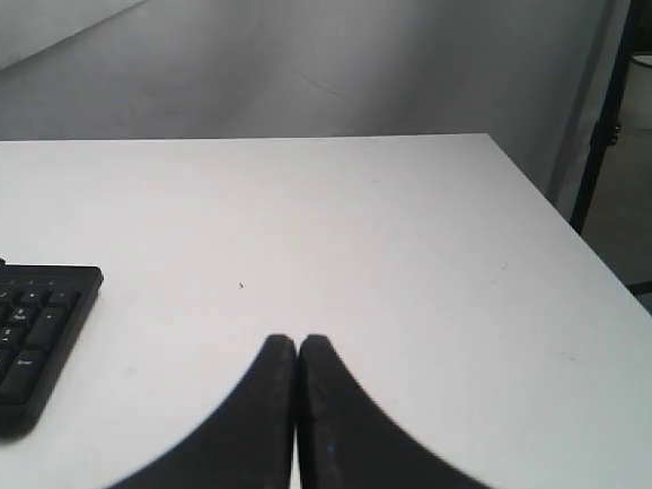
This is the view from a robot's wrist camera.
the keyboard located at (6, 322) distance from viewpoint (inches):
14
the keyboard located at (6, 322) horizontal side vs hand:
left
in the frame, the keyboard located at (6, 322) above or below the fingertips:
above
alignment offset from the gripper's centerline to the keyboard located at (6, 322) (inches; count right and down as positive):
[-7, 4]
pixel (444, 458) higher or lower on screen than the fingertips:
lower
